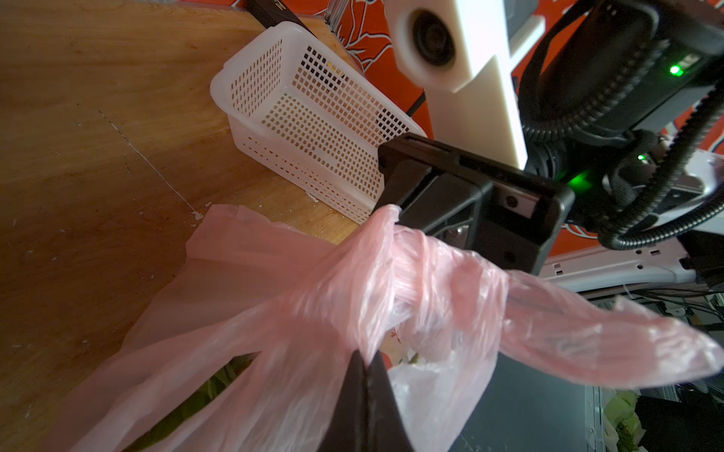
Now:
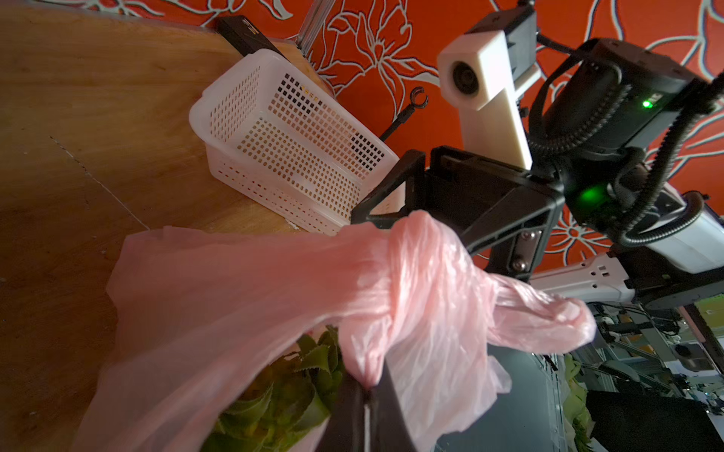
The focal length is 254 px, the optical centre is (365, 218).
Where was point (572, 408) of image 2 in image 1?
[617, 412]
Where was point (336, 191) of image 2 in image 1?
[358, 166]
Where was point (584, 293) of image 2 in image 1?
[628, 276]
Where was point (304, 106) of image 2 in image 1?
[326, 80]
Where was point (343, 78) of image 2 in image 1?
[371, 52]
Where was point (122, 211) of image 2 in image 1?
[157, 178]
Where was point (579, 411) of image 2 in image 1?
[625, 416]
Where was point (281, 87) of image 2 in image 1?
[303, 61]
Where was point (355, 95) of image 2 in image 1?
[384, 71]
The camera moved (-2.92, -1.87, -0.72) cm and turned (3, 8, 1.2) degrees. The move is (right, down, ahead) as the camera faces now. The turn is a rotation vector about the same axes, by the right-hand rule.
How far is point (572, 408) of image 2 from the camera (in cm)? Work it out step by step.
Same point in image 1: (617, 412)
Lens distortion: small, but non-square pixels can throw off triangulation
Estimated depth ~ 103.7 cm
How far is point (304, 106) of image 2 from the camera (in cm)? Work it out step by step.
Same point in image 1: (326, 80)
Lens distortion: small, but non-square pixels can throw off triangulation
Estimated depth ~ 51.3 cm
